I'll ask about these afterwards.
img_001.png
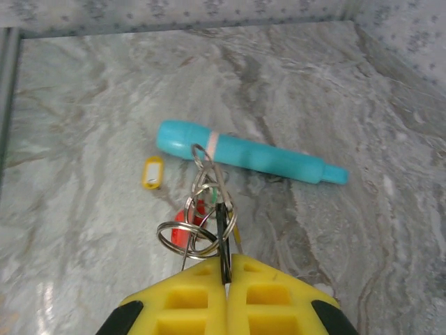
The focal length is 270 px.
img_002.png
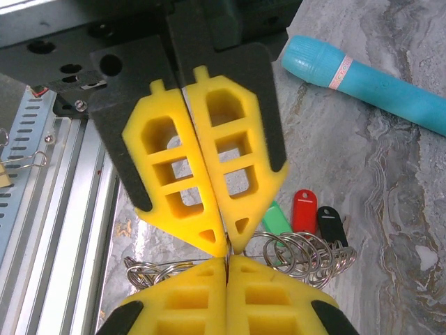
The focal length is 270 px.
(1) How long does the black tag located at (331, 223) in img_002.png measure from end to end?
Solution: 3.5 cm
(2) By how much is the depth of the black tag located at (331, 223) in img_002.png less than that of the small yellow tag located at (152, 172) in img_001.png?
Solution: 7.8 cm
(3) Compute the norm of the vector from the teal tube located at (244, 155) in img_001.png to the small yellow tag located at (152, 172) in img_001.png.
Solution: 11.0 cm
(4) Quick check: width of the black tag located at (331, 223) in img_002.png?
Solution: 2.2 cm
